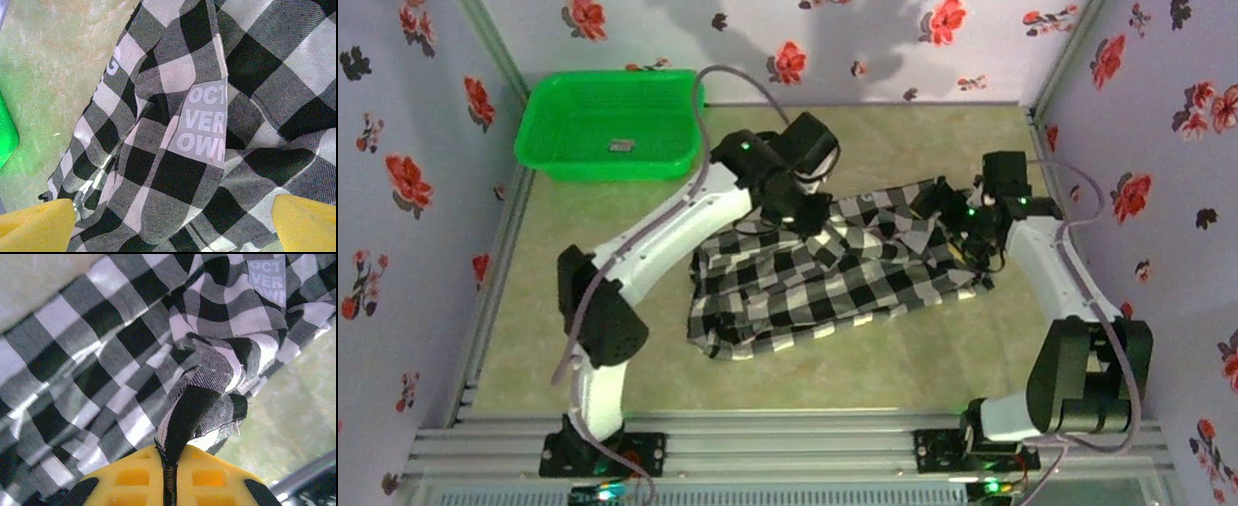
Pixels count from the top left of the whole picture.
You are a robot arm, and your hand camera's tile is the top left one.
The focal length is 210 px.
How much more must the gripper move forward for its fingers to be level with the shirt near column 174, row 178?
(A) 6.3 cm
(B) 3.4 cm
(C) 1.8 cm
(A) 6.3 cm
